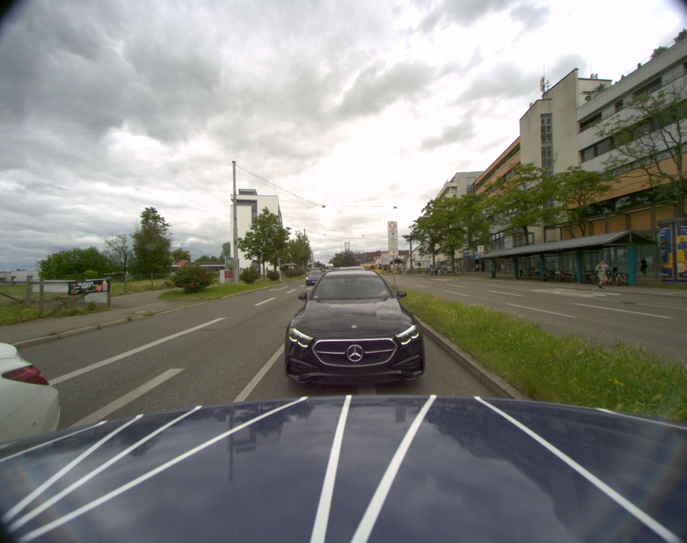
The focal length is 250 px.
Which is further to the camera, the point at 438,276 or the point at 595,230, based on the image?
the point at 438,276

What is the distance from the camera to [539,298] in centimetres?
1348

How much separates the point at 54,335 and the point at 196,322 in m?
3.24

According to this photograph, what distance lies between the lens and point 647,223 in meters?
22.4

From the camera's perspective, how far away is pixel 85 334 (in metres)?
7.10

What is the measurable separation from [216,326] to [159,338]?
1.58 m

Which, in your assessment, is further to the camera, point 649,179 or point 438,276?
point 438,276

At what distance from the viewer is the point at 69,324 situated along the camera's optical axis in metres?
8.40

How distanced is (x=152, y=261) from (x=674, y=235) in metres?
65.0

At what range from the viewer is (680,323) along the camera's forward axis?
747 centimetres

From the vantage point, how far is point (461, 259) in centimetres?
5946

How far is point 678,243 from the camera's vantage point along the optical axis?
14.3 meters

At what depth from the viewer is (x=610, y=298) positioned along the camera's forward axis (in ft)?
42.9

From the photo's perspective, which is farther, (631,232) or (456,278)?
(456,278)

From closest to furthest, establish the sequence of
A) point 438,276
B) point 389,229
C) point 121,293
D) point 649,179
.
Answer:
point 389,229
point 121,293
point 649,179
point 438,276

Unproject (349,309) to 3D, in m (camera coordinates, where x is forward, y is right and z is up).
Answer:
(4.16, 0.11, -0.63)

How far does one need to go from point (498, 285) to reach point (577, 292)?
636 cm

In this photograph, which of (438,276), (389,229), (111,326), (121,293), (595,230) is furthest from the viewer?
(438,276)

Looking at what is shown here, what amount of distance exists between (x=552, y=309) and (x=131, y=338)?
1446cm

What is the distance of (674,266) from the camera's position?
14425 mm

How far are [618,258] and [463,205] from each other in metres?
17.9

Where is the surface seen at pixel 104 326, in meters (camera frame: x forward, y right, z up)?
(7.91, -7.33, -1.70)

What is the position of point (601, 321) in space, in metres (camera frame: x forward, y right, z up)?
(7.53, 8.01, -1.55)
